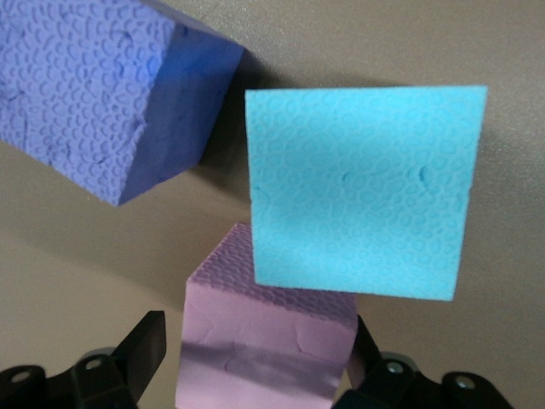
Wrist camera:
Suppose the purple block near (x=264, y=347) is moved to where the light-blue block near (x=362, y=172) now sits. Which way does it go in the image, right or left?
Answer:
Right
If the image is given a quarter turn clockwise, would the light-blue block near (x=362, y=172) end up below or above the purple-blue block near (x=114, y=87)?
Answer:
Below
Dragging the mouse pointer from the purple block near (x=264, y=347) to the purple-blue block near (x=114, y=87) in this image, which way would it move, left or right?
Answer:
Left
